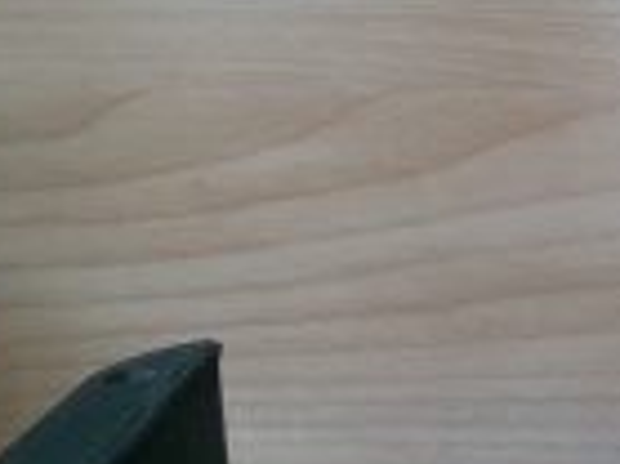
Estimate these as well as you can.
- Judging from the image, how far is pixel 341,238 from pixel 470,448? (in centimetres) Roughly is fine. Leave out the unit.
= 5
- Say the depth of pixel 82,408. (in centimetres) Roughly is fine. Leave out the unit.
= 9
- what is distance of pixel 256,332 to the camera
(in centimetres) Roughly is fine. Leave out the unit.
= 17
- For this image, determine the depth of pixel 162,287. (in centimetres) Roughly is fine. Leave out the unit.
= 18
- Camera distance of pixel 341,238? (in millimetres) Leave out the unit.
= 179
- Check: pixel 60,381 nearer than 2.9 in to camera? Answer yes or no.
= No.
